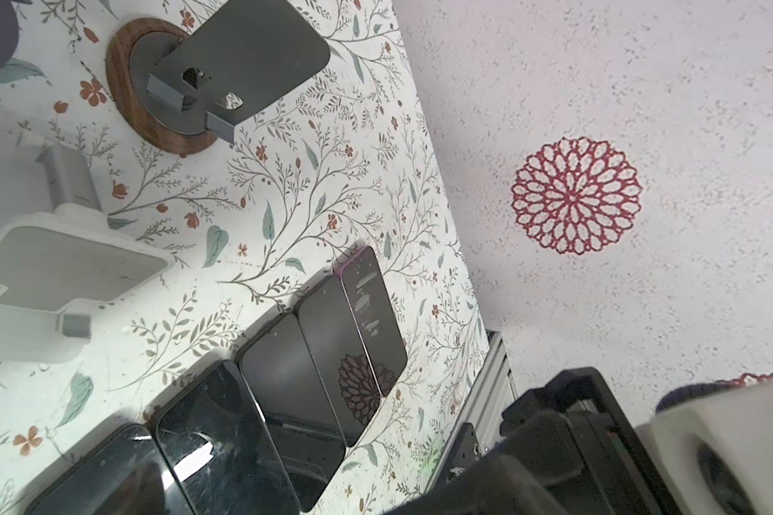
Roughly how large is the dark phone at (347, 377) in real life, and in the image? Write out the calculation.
True span ≈ 14.5 cm
Opposite edges: (314, 289), (366, 425)
Apparent span = √((366 − 314)² + (425 − 289)²) = 146 px
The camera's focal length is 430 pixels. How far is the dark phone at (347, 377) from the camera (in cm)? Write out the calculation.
Distance = focal length × true span / apparent span = 430 × 14.5 / 146 = 42.7 cm
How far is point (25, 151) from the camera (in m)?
0.236
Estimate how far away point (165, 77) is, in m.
0.265
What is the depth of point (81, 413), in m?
0.246
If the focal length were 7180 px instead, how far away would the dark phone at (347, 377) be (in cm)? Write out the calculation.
Distance = focal length × true span / apparent span = 7180 × 14.5 / 146 = 713.1 cm
